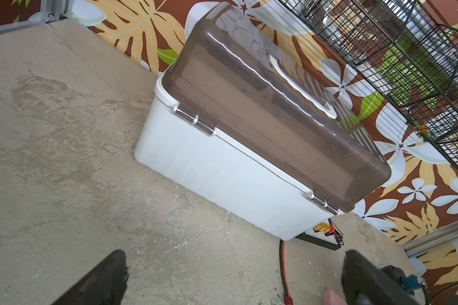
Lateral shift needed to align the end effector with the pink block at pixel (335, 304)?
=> Right: 0.175 m
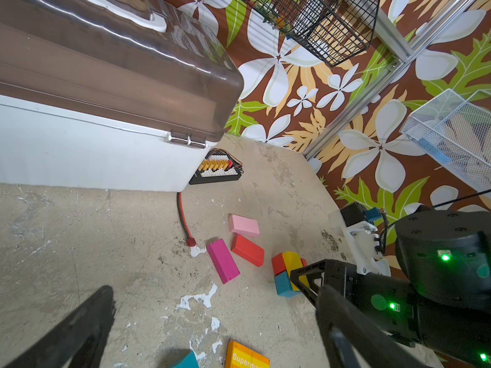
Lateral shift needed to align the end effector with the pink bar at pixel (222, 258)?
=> Right: 0.013 m
